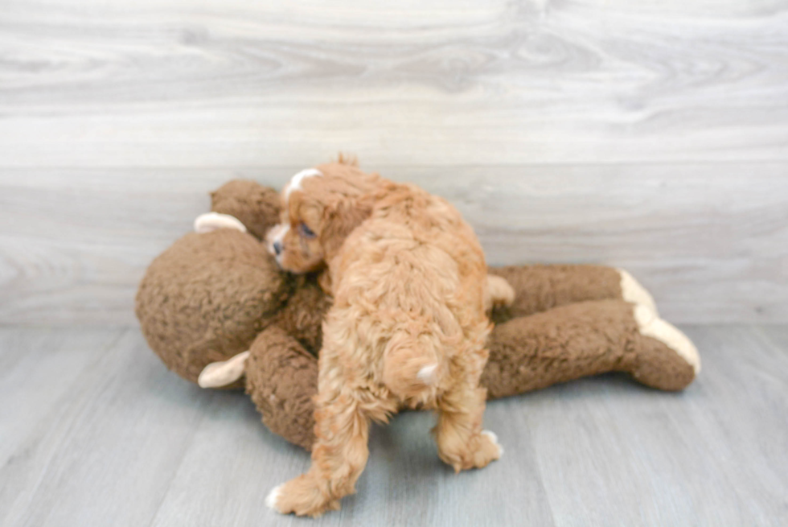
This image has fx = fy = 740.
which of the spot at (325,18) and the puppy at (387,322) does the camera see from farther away The spot at (325,18)
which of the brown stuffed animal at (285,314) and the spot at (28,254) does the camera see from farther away The spot at (28,254)
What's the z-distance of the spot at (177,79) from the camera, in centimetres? ~72.8cm
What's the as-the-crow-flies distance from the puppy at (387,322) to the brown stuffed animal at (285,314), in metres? ~0.167m
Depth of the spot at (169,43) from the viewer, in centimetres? ~71.6cm
